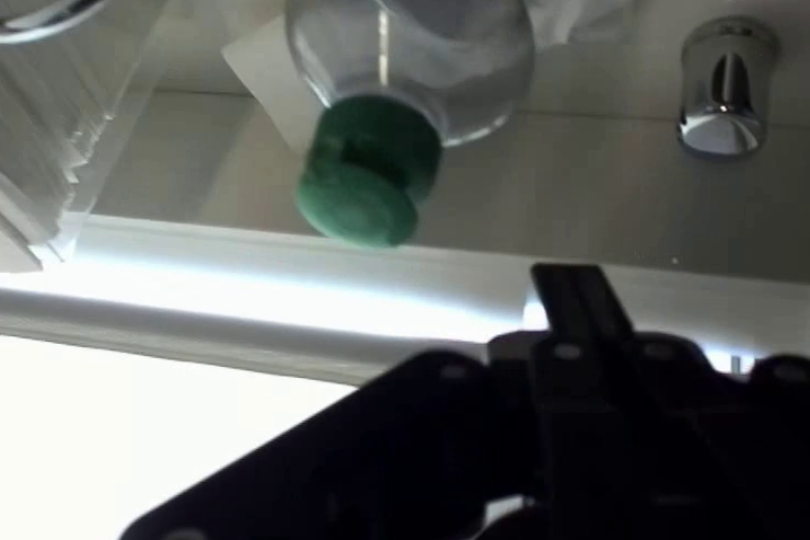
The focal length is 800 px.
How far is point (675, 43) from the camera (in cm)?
42.3
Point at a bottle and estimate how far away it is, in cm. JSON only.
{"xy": [409, 33], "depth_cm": 18.8}
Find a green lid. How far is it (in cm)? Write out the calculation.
Position in the image: (375, 150)
Edge pixels: (347, 241), (393, 99)
Span in pixels = √((393 - 347)² + (241 - 99)²) = 149 px
Actual span ≈ 3.4 cm
Distance = focal length · actual span / span in pixels = 800 · 3.4 / 149 = 18.3 cm
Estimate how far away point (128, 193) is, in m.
0.513
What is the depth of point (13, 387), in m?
0.577
